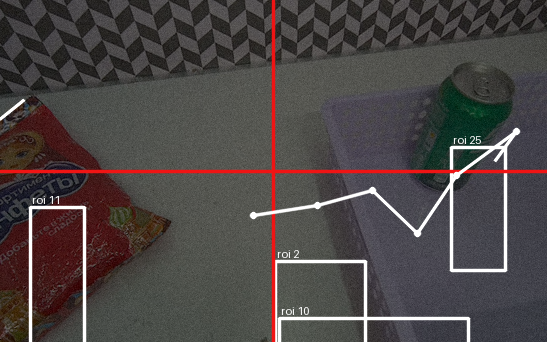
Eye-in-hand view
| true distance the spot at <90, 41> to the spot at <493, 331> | 57 cm |
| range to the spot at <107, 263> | 30 cm |
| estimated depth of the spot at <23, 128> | 42 cm |
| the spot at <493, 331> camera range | 29 cm |
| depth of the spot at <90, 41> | 49 cm |
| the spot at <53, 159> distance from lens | 37 cm |
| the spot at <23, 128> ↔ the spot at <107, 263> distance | 23 cm |
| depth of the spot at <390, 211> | 37 cm |
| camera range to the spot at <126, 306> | 31 cm |
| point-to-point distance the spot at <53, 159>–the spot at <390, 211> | 36 cm |
